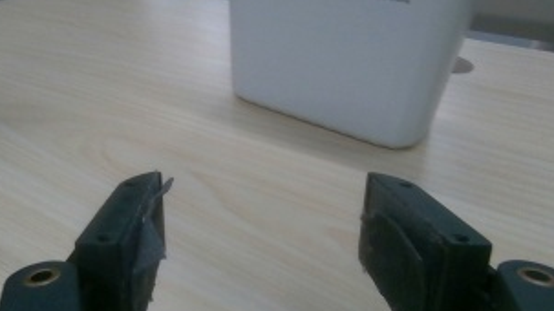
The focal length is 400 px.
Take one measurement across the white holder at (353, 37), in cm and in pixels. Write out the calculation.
Physical span ≈ 14.4 cm
Edges: (231, 51), (459, 51)
Span in pixels = 459 - 231 = 228 px
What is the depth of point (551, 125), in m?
0.280
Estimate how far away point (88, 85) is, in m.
0.330
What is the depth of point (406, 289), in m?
0.078
